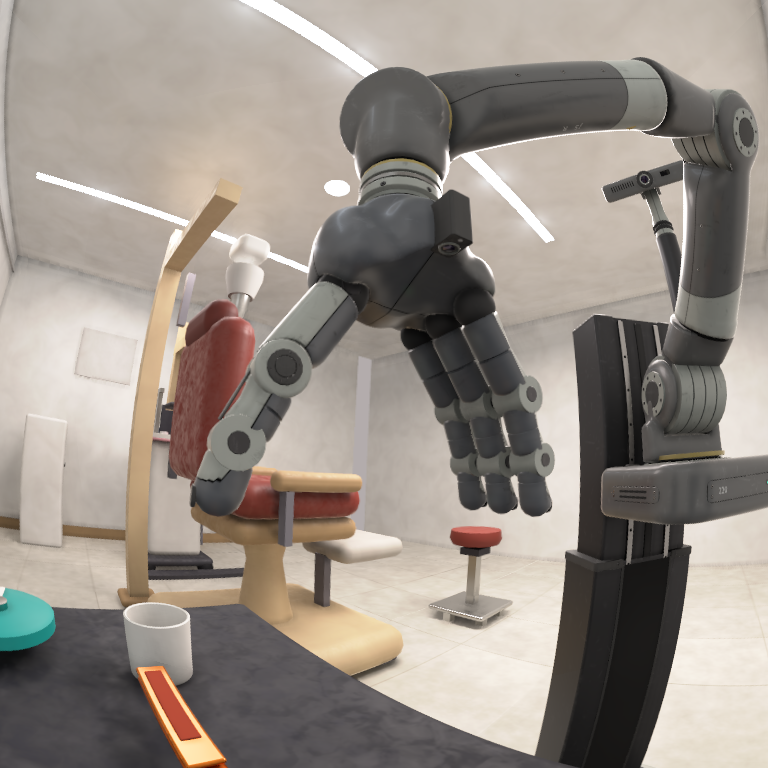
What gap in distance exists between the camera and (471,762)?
252 millimetres

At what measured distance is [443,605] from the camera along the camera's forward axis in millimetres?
2459

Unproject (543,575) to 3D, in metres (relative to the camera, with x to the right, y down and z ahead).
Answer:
(1.609, 1.932, 3.421)

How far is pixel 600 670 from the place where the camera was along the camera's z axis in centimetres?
48.1

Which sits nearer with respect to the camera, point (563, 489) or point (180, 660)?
point (180, 660)

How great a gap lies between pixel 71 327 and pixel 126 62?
3.240 metres

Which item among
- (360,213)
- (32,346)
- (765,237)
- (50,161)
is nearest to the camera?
(360,213)

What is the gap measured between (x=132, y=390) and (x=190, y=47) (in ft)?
12.215

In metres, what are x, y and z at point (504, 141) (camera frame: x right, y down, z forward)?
(0.101, -0.204, 0.277)

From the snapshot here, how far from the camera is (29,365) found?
305.0cm

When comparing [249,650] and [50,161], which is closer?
[249,650]

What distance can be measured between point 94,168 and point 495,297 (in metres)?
4.098

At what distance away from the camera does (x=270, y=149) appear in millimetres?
2163

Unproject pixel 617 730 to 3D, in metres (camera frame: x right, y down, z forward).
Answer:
(0.445, 0.661, 0.444)

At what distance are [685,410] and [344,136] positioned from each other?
535mm

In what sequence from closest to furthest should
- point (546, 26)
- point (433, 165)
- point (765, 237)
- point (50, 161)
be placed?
point (433, 165) < point (546, 26) < point (50, 161) < point (765, 237)

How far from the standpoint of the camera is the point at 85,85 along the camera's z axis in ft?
4.389

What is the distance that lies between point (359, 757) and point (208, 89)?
102.93 inches

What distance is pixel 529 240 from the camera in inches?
121.10

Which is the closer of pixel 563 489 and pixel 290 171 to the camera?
pixel 290 171

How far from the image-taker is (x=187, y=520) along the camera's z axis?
3.107 m

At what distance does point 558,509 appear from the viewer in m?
4.089

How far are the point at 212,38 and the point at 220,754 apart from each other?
240.2 cm
